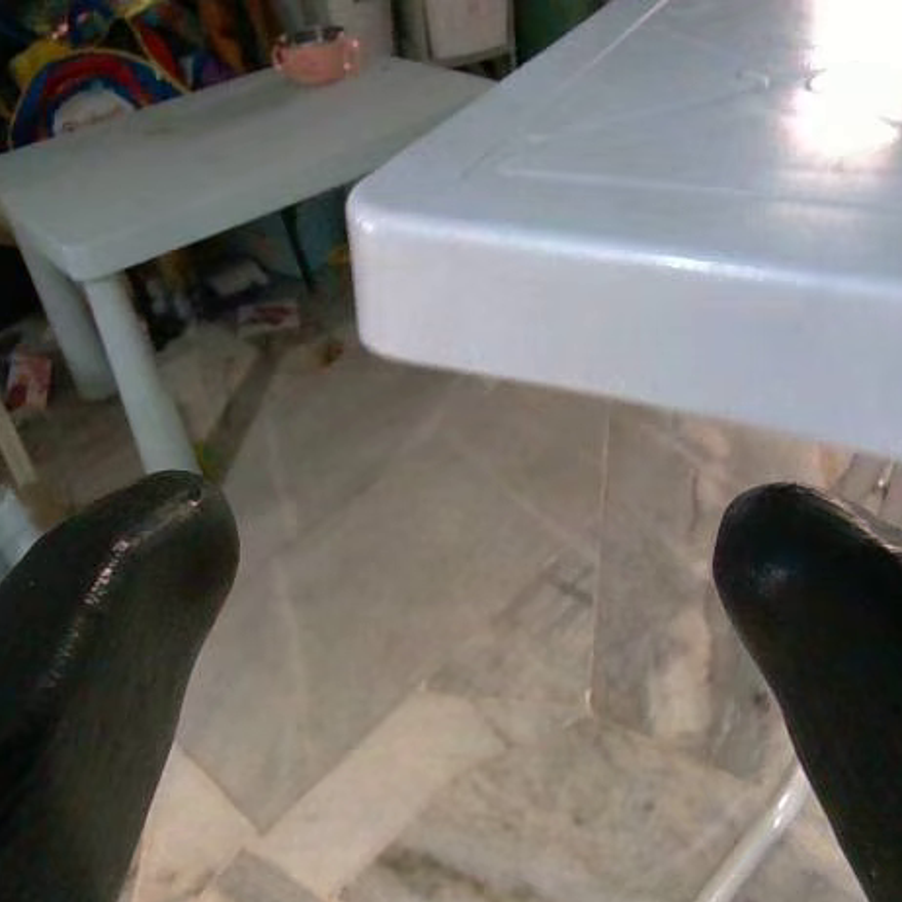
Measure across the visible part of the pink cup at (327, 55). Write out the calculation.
Real size ≈ 15.2 cm
Endpoints: (272, 55), (358, 55)
Size in pixels = 358 − 272 = 86 px
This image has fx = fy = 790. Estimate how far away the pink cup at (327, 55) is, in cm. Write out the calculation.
Distance = focal length × real size ÷ size in pixels = 790 × 15.2 ÷ 86 = 139.6 cm
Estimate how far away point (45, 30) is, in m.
1.411
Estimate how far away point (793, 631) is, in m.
0.087
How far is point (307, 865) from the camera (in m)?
0.820
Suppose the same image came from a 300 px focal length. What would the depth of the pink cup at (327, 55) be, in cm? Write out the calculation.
Distance = focal length × real size ÷ size in pixels = 300 × 15.2 ÷ 86 = 53.0 cm
